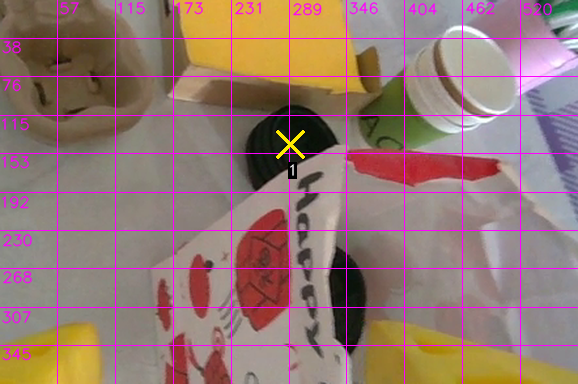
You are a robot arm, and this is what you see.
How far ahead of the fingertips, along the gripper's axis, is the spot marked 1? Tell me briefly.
Around 36.0 cm forward.
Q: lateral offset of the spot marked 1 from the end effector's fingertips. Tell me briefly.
5.8 cm to the right, approximately.
